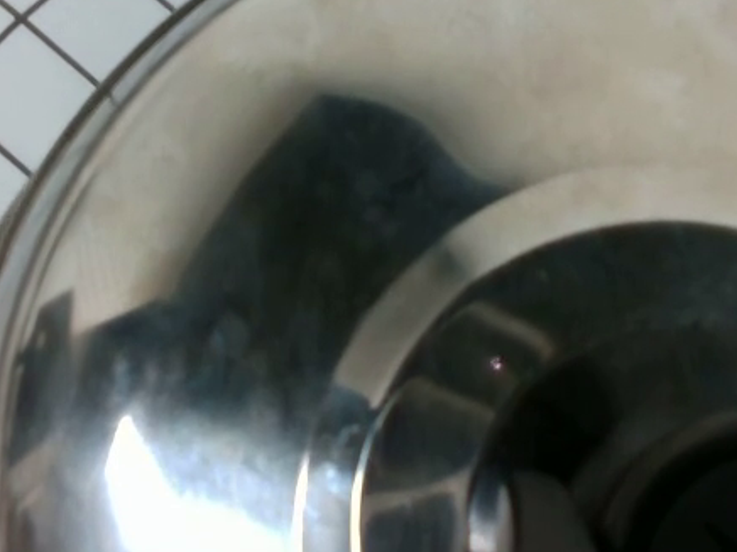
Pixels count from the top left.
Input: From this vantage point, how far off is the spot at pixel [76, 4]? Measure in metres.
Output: 0.358 m.
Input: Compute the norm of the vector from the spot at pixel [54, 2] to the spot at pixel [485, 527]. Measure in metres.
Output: 0.291 m.
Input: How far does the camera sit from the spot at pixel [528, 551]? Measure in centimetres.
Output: 9.5 cm.
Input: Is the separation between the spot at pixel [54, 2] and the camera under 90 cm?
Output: Yes.
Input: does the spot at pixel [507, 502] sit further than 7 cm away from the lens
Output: Yes.
